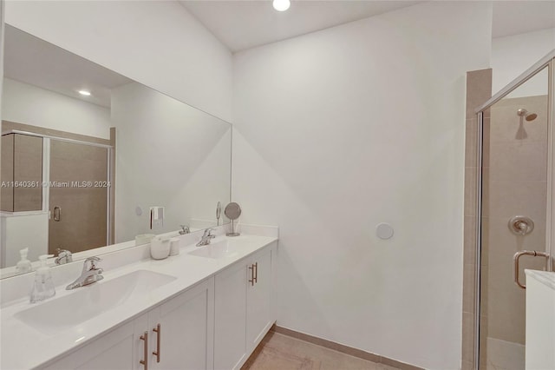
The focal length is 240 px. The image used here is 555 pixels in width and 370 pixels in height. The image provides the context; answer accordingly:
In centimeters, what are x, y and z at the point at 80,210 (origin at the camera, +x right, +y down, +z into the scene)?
(-107, 14, 128)

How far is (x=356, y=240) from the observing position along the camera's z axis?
1.89m

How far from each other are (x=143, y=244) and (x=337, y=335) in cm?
166

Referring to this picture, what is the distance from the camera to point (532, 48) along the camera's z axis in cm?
190

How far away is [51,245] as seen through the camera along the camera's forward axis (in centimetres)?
115

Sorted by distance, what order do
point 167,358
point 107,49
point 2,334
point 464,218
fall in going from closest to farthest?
point 2,334 → point 167,358 → point 107,49 → point 464,218

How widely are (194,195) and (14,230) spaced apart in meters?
1.10

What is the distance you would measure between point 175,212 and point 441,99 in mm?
2134

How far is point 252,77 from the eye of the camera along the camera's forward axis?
2305 millimetres

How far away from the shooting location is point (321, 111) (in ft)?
6.59

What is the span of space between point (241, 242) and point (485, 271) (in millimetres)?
1713

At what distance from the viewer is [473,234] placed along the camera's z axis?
1.58 metres

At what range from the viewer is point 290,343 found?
78.7 inches

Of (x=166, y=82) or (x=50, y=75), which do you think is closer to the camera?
(x=50, y=75)

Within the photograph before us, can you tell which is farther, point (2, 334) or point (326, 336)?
point (326, 336)

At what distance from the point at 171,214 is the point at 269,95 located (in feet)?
4.45

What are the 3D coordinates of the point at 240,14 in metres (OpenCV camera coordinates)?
(-0.29, -1.36, 1.88)

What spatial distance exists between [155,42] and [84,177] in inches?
40.0

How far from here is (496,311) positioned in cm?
137

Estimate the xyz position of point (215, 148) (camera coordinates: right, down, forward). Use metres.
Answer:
(-0.59, -0.35, 2.25)

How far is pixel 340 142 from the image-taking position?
1.94 m

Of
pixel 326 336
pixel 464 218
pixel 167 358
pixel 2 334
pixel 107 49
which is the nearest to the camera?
pixel 2 334

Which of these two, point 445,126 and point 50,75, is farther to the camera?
point 445,126
